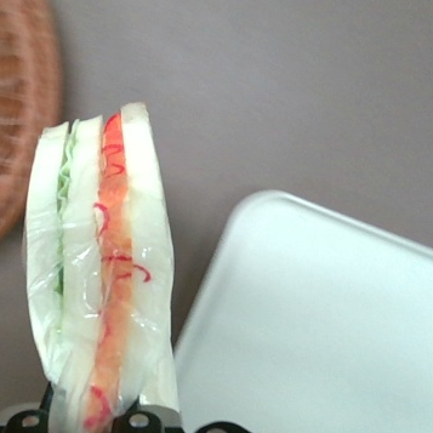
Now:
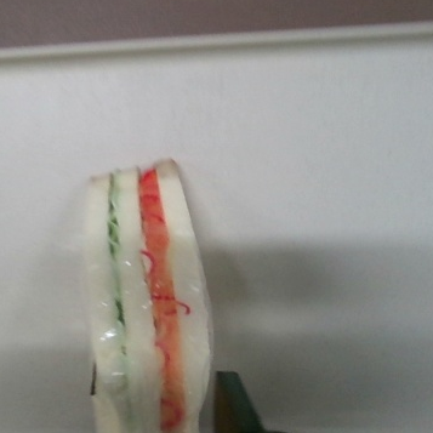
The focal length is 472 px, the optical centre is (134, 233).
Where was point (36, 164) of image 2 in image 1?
[373, 306]
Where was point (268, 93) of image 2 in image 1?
out of view
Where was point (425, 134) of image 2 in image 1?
out of view
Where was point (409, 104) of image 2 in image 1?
out of view
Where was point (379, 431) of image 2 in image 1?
out of view
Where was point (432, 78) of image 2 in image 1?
out of view
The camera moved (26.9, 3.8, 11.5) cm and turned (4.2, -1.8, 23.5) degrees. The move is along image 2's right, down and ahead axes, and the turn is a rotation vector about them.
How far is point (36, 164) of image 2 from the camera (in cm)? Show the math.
Same point in image 1: (373, 306)
Lens distortion: small
With the camera's turn undone = (373, 306) rotated by (-4.2, 1.8, -23.5) degrees = (410, 235)
Shift in x = 410 - 36 = 374 px
Pixels from centre = 410 - 134 = 276 px
Depth = (focal length * move right - pixels from centre * move ahead) / shift = (472 * 26.9 - 276 * 11.5) / 374 = (12696.8 - 3174) / 374 = 9522.8 / 374 = 25.5 cm
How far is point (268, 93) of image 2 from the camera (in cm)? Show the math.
Same point in image 1: out of view, so can't triangulate
Estimated depth ~ 24.1 cm
